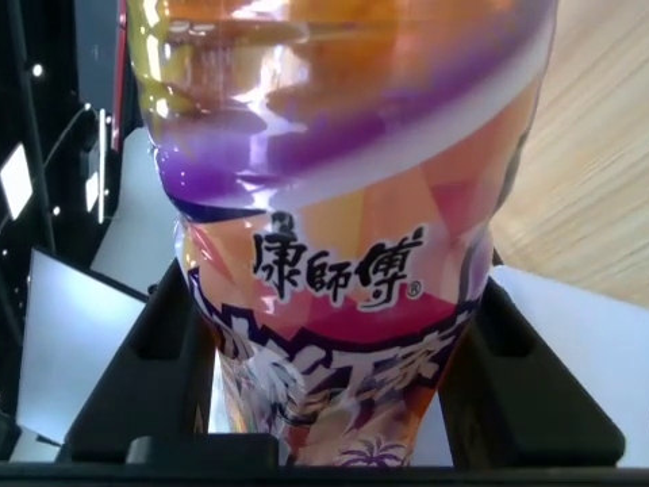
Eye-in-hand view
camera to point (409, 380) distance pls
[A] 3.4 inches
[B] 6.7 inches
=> A
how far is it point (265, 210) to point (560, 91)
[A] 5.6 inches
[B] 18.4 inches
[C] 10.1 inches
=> C
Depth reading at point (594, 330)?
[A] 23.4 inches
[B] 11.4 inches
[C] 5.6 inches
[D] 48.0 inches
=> C
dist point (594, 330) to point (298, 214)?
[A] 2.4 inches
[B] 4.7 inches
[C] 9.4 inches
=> B
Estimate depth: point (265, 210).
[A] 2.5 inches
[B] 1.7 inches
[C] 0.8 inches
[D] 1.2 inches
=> A
